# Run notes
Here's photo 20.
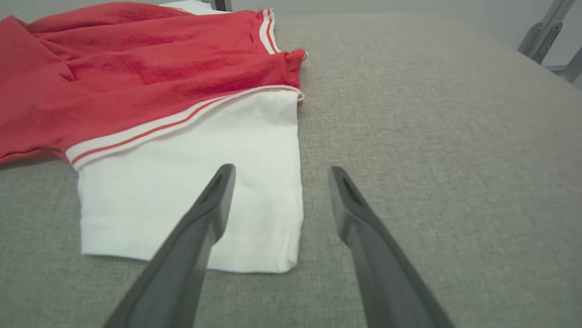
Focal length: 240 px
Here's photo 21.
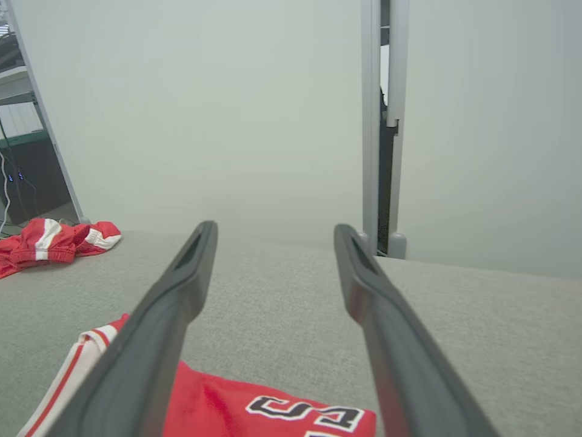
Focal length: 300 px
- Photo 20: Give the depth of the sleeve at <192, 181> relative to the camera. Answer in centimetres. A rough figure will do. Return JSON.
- {"answer_cm": 13}
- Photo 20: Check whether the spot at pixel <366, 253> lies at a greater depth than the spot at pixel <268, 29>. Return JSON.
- {"answer": false}
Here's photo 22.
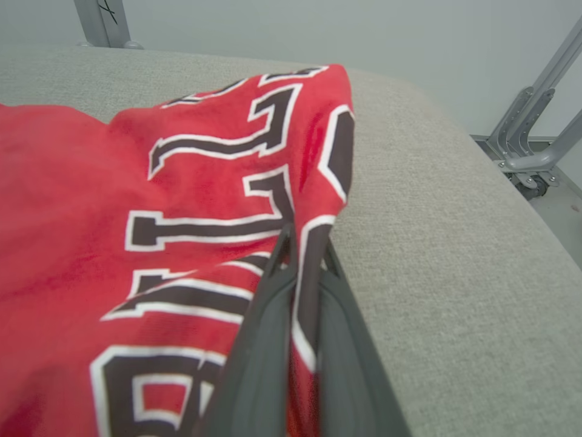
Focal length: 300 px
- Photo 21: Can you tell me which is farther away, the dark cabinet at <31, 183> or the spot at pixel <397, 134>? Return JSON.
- {"answer": "dark cabinet at <31, 183>"}
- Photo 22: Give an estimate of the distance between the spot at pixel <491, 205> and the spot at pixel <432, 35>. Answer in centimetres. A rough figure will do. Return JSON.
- {"answer_cm": 58}
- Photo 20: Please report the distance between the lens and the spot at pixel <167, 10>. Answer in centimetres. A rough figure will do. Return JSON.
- {"answer_cm": 30}
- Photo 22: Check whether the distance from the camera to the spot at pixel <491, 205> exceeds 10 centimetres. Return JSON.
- {"answer": true}
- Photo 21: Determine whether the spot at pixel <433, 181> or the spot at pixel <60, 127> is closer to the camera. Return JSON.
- {"answer": "spot at pixel <433, 181>"}
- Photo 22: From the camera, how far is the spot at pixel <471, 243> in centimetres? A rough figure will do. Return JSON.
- {"answer_cm": 17}
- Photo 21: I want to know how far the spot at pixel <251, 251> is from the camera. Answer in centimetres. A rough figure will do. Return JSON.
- {"answer_cm": 46}
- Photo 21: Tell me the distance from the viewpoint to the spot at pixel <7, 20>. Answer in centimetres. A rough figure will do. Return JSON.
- {"answer_cm": 99}
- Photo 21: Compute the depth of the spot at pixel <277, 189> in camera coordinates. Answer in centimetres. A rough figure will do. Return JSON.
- {"answer_cm": 77}
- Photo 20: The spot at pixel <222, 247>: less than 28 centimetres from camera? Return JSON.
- {"answer": true}
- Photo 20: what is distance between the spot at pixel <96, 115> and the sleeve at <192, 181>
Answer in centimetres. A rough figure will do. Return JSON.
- {"answer_cm": 9}
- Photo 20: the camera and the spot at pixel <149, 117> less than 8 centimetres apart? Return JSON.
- {"answer": false}
